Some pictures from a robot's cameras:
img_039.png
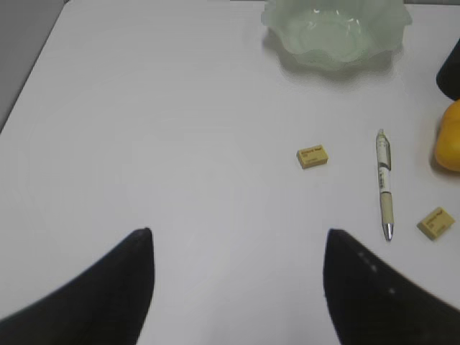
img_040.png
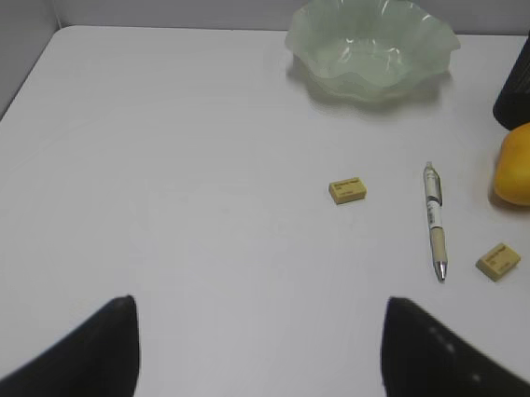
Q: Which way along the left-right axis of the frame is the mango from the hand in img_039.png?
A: right
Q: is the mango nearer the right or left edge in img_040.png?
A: right
